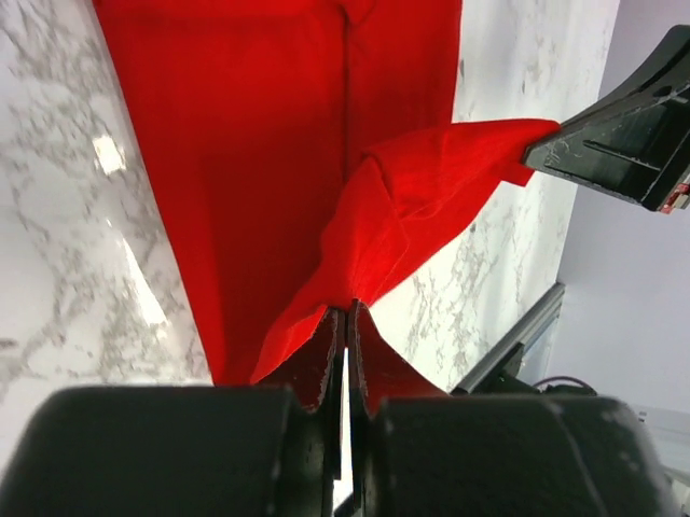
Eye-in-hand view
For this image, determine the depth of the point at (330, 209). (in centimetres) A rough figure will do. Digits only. 27
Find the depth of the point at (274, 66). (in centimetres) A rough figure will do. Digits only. 20
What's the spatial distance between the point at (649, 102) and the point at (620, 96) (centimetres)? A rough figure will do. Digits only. 2
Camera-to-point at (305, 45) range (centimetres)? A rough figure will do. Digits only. 22
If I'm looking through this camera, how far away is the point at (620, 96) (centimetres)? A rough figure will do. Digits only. 25
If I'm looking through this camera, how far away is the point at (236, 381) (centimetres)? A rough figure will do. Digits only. 26
